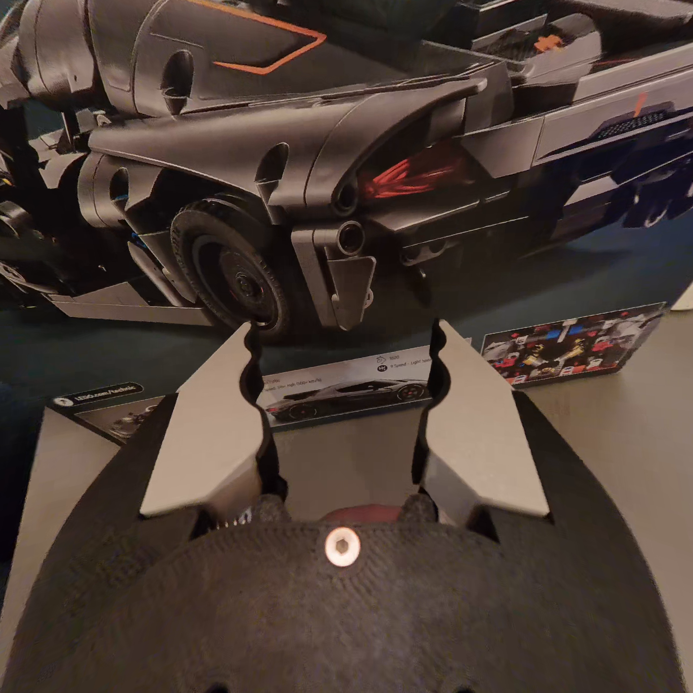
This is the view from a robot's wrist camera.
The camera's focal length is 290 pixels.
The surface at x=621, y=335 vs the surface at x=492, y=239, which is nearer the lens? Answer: The surface at x=492, y=239 is in front.
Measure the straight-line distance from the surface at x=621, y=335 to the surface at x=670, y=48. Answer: 0.139 metres
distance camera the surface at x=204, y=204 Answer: Around 0.101 metres.
